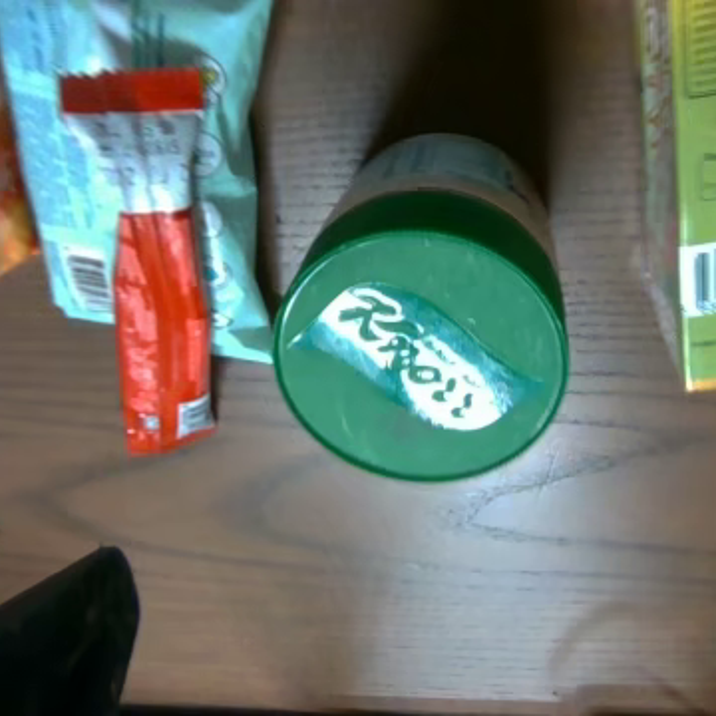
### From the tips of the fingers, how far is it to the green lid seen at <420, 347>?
2.2 inches

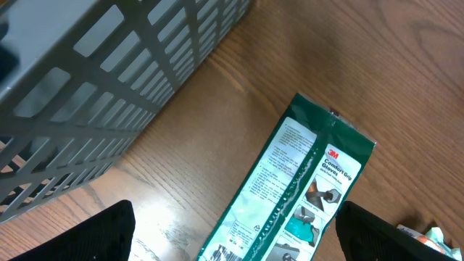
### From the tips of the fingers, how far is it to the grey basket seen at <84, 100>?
4.0 inches

